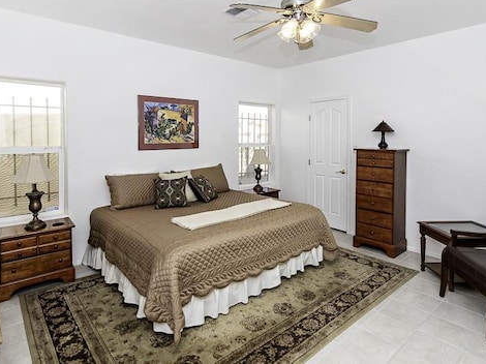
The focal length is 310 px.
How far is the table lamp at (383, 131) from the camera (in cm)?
399.8
